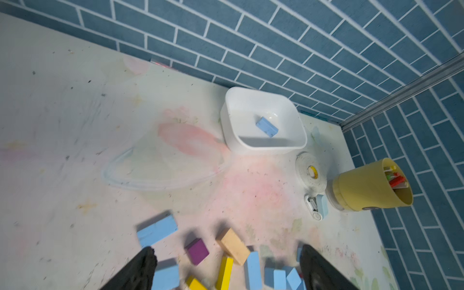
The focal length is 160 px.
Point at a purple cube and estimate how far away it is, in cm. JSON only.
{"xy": [197, 251], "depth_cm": 27.5}
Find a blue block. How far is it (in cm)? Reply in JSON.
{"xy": [163, 228], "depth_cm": 27.8}
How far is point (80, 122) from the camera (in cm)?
29.7
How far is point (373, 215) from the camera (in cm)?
64.2
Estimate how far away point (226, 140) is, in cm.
41.2
